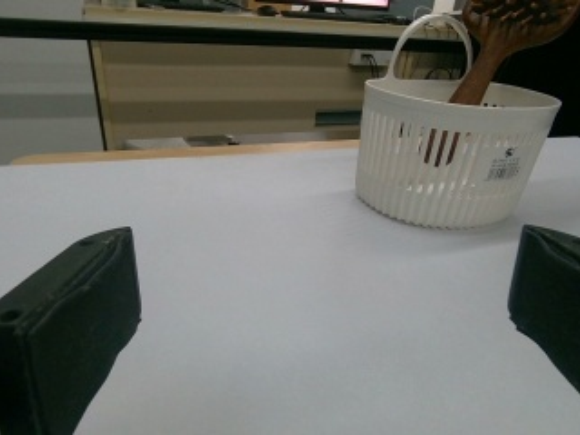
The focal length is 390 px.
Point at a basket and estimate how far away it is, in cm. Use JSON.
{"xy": [448, 154], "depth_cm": 28.8}
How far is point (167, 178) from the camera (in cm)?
38.1
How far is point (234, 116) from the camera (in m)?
1.497
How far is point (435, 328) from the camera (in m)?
0.219
